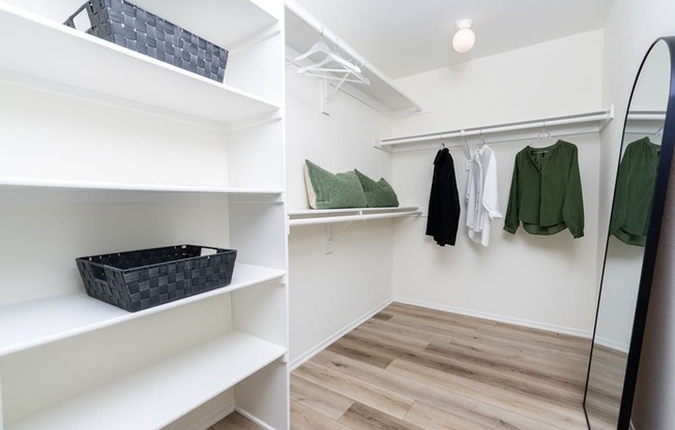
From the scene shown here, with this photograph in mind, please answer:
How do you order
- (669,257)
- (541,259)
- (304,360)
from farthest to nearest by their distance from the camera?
(541,259), (304,360), (669,257)

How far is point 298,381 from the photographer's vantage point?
1.85m

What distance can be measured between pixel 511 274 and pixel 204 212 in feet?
8.36

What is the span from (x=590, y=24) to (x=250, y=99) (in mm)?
2563

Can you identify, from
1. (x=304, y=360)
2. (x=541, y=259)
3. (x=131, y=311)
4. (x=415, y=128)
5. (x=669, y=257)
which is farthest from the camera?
(x=415, y=128)

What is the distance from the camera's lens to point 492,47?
2469mm

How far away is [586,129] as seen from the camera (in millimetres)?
2266

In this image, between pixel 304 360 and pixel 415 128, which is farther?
pixel 415 128

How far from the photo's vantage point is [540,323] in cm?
253

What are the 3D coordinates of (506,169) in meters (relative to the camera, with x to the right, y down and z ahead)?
(1.48, -0.40, 2.59)

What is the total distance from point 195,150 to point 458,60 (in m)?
2.45

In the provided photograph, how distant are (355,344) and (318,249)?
81 cm

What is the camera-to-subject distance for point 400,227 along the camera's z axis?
3.19 metres

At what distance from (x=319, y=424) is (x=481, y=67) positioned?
3.00 meters

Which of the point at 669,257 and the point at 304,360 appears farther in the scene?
the point at 304,360

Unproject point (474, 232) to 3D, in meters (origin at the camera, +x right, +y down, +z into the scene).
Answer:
(1.20, 0.15, 2.59)

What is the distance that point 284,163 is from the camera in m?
1.33

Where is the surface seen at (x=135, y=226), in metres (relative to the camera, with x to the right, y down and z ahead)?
(-0.82, 0.05, 1.21)

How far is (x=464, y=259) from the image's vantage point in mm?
2836

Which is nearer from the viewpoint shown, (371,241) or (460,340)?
(460,340)

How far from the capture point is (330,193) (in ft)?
6.30

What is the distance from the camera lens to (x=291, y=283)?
6.46 ft

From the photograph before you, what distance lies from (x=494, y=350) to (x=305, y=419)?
146 cm
